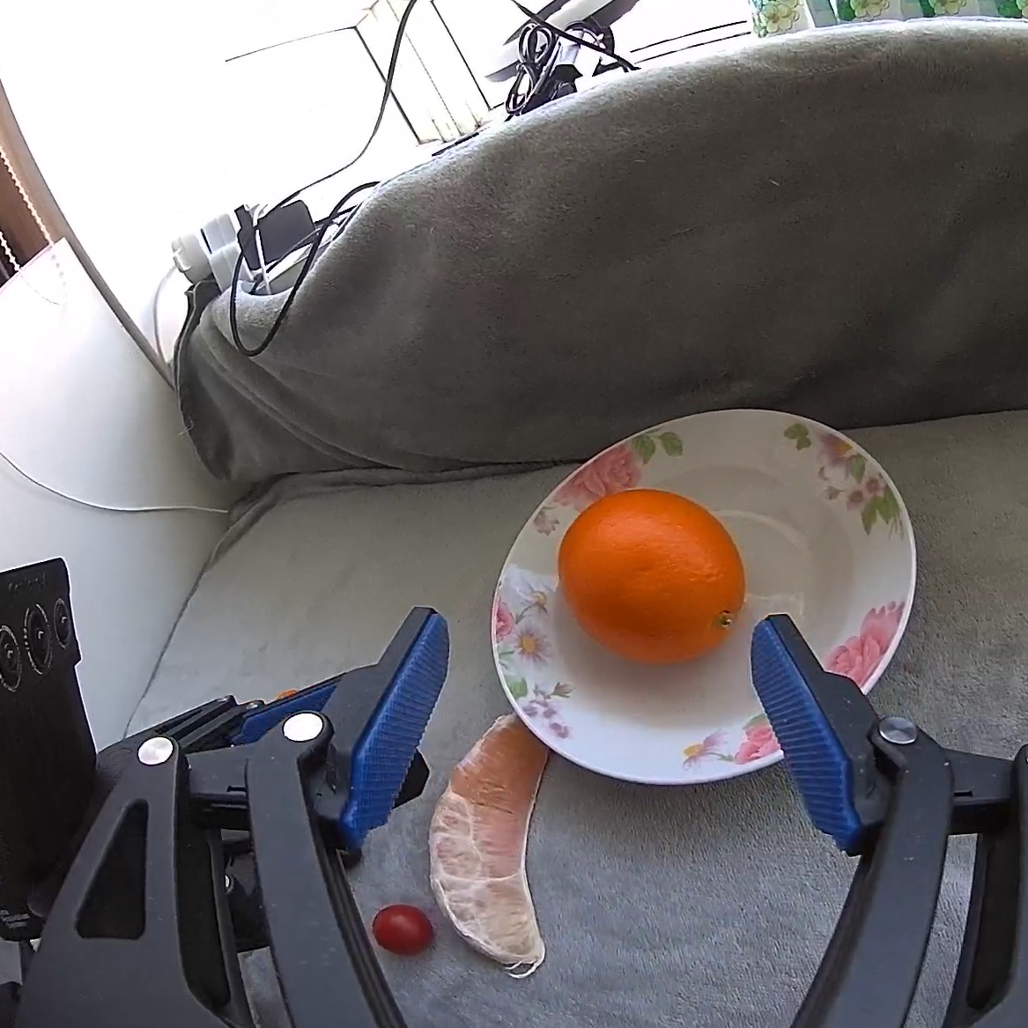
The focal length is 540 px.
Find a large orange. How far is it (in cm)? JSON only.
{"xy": [647, 565], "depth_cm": 18.4}
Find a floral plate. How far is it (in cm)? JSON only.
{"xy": [819, 522], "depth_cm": 21.6}
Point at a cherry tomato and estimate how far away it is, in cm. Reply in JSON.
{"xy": [403, 928], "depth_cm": 14.8}
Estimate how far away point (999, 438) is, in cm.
21.4
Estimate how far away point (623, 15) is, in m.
0.332
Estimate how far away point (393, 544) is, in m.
0.354
